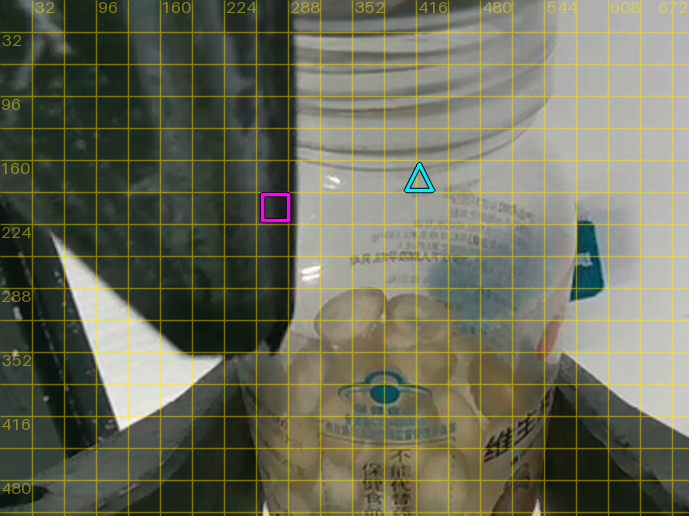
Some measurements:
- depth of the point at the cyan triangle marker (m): 0.084
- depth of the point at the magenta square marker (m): 0.055
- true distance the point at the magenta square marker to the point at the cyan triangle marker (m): 0.032
